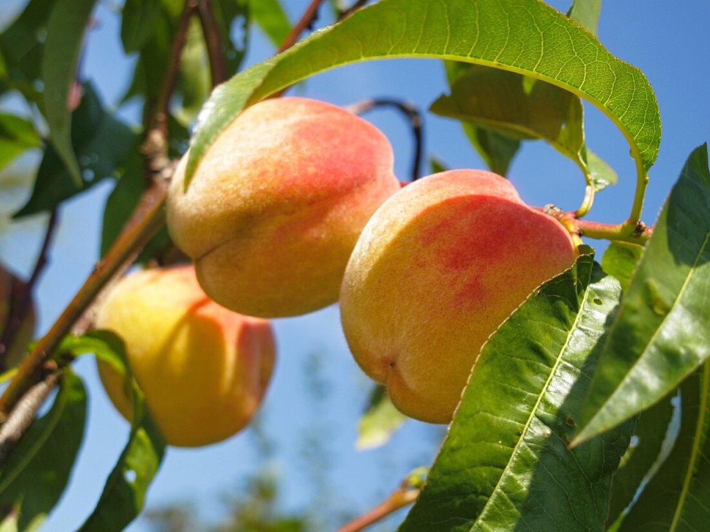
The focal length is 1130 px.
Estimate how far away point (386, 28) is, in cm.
28.4
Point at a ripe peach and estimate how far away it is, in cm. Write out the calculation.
Location: (442, 283)
Edges: (378, 381), (510, 185)
Apparent size = √((510 − 378)² + (381 − 185)²) = 236 px
Real size ≈ 6.4 cm
Depth = focal length × real size ÷ apparent size = 1130 × 6.4 ÷ 236 = 30.6 cm
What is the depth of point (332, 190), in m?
0.341
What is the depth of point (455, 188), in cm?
31.8
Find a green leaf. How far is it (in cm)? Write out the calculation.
Location: (520, 116)
Edges: (452, 85), (616, 176)
Apparent size = √((616 − 452)² + (176 − 85)²) = 188 px
Real size ≈ 6.2 cm
Depth = focal length × real size ÷ apparent size = 1130 × 6.2 ÷ 188 = 37.3 cm
